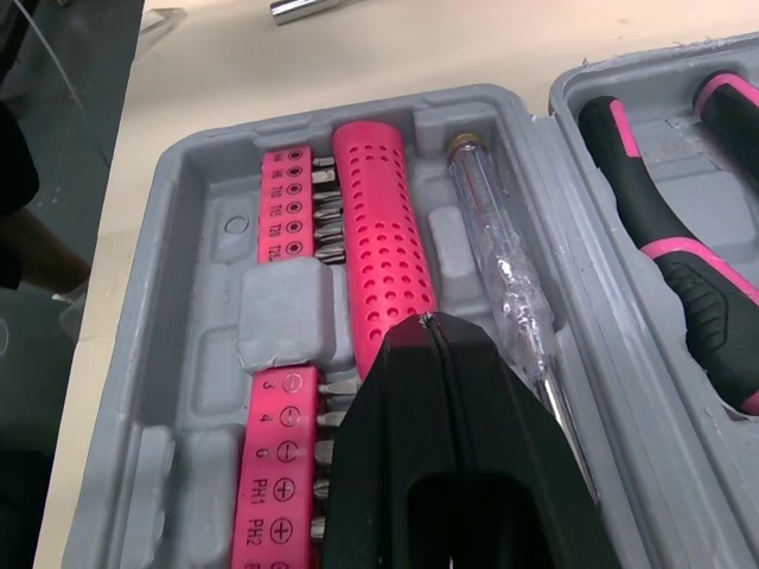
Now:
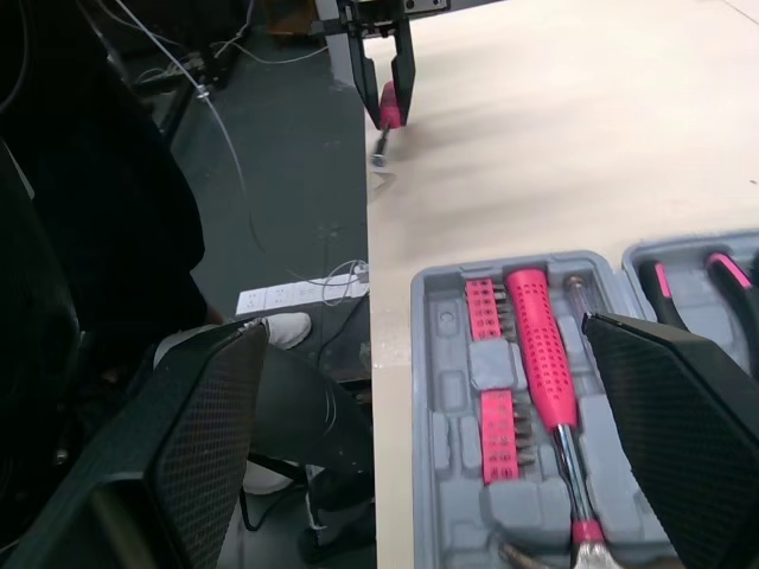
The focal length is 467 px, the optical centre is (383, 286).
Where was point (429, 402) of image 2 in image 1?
[140, 406]
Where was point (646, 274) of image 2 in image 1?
[595, 119]
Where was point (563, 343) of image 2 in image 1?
[435, 257]
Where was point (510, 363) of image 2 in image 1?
[322, 306]
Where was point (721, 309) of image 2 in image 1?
[732, 178]
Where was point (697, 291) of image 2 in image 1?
[684, 151]
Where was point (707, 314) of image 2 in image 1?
[705, 191]
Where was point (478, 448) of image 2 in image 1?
[227, 513]
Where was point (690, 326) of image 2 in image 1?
[678, 210]
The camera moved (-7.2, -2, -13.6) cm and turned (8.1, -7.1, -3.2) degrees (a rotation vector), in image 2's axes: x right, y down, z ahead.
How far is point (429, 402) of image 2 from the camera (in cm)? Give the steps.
In image 1: (140, 406)
Lens distortion: small
Without the rotation = (140, 406) rotated by (-8.1, 7.1, 3.2) degrees = (193, 458)
Parallax in x = 193 - 429 = -236 px
Pixels from centre = 193 - 383 = -190 px
Depth = (focal length * move right - pixels from centre * move ahead) / parallax = (467 * (-7.2) - (-190) * (-13.6)) / (-236) = (-3362.4 - 2584) / (-236) = -5946.4 / (-236) = 25.2 cm
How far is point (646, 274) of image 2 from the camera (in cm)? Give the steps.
In image 1: (595, 119)
Lens distortion: small
Without the rotation = (595, 119) rotated by (-8.1, 7.1, 3.2) degrees = (667, 196)
Parallax in y = 196 - 274 = -78 px
Pixels from centre = 196 - 286 = -90 px
Depth = (focal length * move down - pixels from centre * move ahead) / parallax = (467 * (-2) - (-90) * (-13.6)) / (-78) = (-934 - 1224) / (-78) = -2158 / (-78) = 27.7 cm
